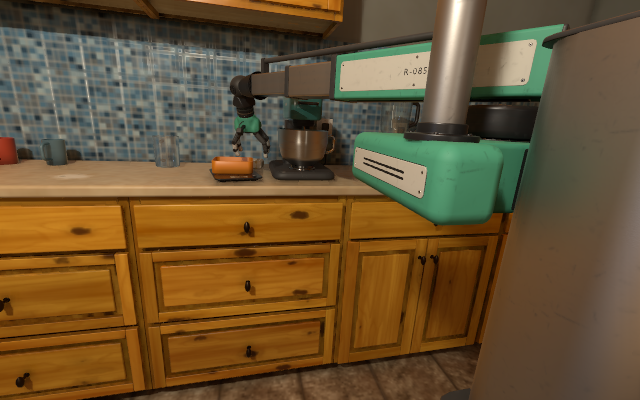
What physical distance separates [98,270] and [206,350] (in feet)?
1.616

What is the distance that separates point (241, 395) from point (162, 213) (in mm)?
850

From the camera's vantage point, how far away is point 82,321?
999 millimetres

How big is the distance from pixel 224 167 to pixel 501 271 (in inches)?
37.20

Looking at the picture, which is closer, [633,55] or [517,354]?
[633,55]

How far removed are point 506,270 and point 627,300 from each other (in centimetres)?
10.9

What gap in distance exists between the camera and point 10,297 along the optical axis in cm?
92.8

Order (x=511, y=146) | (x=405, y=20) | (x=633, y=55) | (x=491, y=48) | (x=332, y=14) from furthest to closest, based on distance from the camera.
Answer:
(x=405, y=20), (x=332, y=14), (x=491, y=48), (x=511, y=146), (x=633, y=55)

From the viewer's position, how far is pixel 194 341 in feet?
3.663

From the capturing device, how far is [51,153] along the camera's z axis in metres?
1.148

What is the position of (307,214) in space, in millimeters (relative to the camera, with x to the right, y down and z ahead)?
(-47, 54, 1078)

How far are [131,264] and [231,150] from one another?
679mm

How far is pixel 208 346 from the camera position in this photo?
113.6 cm

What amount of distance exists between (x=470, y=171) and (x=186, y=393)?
1448 mm

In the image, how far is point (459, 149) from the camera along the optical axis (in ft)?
0.949

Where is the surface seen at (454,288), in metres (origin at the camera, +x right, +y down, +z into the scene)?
(0.624, 0.410, 1.342)

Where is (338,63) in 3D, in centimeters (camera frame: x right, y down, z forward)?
(4.0, -29.9, 63.3)

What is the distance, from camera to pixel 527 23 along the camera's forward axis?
1.624 meters

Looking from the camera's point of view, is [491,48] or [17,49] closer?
[491,48]

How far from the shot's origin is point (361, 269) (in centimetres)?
120.6

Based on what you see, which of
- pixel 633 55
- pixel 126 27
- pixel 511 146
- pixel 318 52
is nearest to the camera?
pixel 633 55

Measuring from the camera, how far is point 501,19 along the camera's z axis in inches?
62.34

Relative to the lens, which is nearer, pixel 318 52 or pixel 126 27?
pixel 318 52
